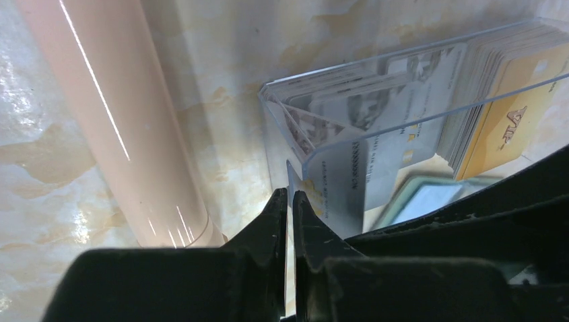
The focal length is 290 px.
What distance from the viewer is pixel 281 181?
0.591 feet

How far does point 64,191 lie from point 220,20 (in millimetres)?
112

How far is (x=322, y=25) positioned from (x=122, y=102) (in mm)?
95

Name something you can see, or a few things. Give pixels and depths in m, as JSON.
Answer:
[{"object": "pale pink tripod leg", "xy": [114, 120], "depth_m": 0.100}]

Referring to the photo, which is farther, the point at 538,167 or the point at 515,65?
the point at 515,65

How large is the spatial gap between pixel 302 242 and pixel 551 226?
0.225 feet

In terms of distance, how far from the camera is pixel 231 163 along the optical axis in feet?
0.56

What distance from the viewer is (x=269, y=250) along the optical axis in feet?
0.25

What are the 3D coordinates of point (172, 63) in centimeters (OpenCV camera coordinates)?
(-4.9, -4.2, 12.6)

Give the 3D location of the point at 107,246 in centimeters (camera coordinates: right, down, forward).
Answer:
(-10.5, 5.1, 17.3)

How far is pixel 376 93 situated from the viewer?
0.14 metres

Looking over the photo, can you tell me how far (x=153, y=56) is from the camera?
101 millimetres

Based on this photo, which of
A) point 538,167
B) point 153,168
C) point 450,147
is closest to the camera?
point 538,167

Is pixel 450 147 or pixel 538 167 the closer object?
pixel 538 167

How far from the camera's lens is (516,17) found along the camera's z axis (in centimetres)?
18.0

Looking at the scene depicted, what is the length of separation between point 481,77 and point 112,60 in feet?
0.59

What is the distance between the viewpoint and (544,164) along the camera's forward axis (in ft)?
0.28

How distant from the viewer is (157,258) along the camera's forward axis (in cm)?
3.3
